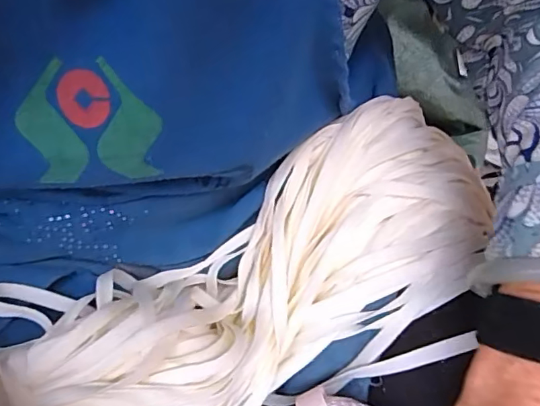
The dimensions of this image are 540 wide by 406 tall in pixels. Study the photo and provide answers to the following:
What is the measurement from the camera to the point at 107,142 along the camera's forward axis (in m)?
0.227

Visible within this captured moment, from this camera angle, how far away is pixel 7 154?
0.768ft

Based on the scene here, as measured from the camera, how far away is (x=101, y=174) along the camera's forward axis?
23.9 centimetres

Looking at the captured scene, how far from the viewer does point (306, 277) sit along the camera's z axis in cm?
29.3

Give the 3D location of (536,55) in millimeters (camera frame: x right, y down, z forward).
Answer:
(111, -61, 213)

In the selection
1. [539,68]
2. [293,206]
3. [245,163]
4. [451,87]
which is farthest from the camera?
[451,87]

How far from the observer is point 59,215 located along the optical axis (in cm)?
27.3

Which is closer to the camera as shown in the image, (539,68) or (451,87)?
(539,68)

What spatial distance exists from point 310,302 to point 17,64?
189mm

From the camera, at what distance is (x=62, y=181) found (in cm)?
24.3

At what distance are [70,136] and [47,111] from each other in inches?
0.57

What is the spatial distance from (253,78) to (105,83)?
0.064 m

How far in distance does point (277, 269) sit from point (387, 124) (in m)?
0.111

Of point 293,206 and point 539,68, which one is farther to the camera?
point 293,206

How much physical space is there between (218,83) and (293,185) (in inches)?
3.87

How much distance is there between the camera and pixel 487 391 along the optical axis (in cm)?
19.4

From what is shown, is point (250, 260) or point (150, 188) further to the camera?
point (250, 260)

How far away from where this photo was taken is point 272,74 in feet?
0.758

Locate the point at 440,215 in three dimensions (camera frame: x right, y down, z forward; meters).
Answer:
(0.096, 0.007, 0.289)

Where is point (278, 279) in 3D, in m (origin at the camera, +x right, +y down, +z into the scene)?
(0.005, 0.044, 0.293)

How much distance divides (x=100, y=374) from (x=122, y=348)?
15 millimetres

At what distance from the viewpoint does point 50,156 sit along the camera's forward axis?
23.4 centimetres

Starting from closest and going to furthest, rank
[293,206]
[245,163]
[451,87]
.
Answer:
1. [245,163]
2. [293,206]
3. [451,87]
